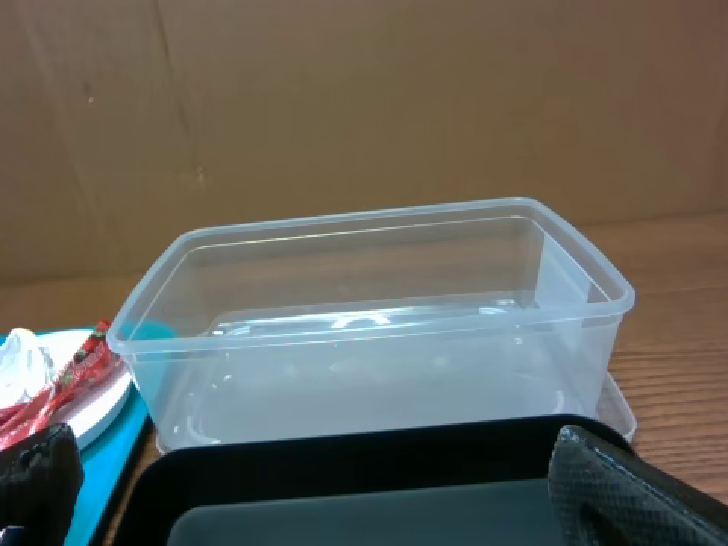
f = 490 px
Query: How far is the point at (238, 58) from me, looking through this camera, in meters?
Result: ~0.517 meters
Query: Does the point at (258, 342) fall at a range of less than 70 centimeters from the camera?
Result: yes
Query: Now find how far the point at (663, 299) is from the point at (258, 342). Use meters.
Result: ~0.382 meters
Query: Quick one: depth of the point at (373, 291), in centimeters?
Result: ~46.8 centimeters
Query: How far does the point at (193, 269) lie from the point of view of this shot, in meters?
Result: ~0.428 meters
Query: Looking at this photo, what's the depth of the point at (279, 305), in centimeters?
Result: ~47.1 centimeters
